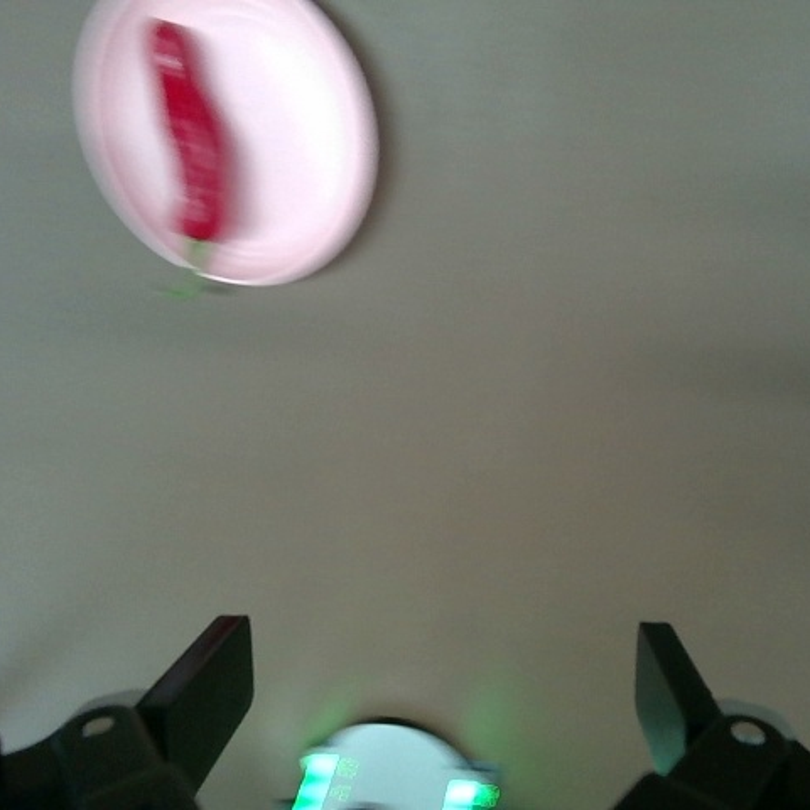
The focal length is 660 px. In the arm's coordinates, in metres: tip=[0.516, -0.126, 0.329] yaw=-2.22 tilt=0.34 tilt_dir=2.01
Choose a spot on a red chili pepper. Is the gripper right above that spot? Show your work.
Red chili pepper: at (194, 122)
Where the gripper would land: (543, 325)
Error right in the image ≈ -0.222 m
Error up in the image ≈ 0.139 m
Image right, in the arm's axes = (cos(yaw), sin(yaw)) = (cos(-2.22), sin(-2.22)) = (-0.605, -0.797)
Image up, in the arm's axes = (-sin(yaw), cos(yaw)) = (0.797, -0.605)
Move = error right × image right + error up × image up = -0.222 × (-0.605, -0.797) + 0.139 × (0.797, -0.605) = (0.245, 0.093) m
New position = tip + move = (0.516, -0.126) + (0.245, 0.093) = (0.761, -0.033) m
Length of the move = √(0.245² + 0.093²) = 0.262 m
Lined up (within 0.02 m)? 0.262 ≥ 0.02, so no
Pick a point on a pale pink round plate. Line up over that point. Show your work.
Pale pink round plate: at (284, 80)
Where the gripper would land: (543, 325)
Error right in the image ≈ -0.170 m
Error up in the image ≈ 0.164 m
Image right, in the arm's axes = (cos(yaw), sin(yaw)) = (cos(-2.22), sin(-2.22)) = (-0.605, -0.797)
Image up, in the arm's axes = (-sin(yaw), cos(yaw)) = (0.797, -0.605)
Move = error right × image right + error up × image up = -0.170 × (-0.605, -0.797) + 0.164 × (0.797, -0.605) = (0.234, 0.036) m
New position = tip + move = (0.516, -0.126) + (0.234, 0.036) = (0.750, -0.090) m
Length of the move = √(0.234² + 0.036²) = 0.237 m
Lined up before moving (within 0.02 m)? 0.237 ≥ 0.02, so no
